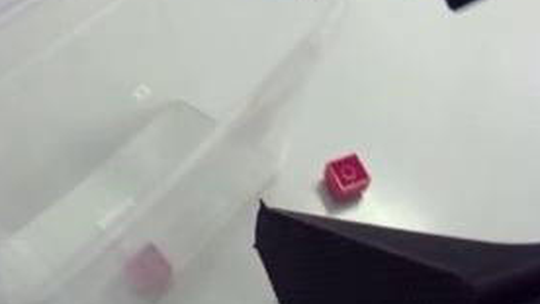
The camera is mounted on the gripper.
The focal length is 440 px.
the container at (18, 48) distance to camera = 0.267 m
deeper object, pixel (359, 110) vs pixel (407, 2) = pixel (407, 2)
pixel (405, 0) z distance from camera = 0.608 m
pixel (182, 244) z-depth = 0.310 m
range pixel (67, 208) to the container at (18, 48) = 0.160 m
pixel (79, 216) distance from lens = 0.361 m
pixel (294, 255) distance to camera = 0.096 m
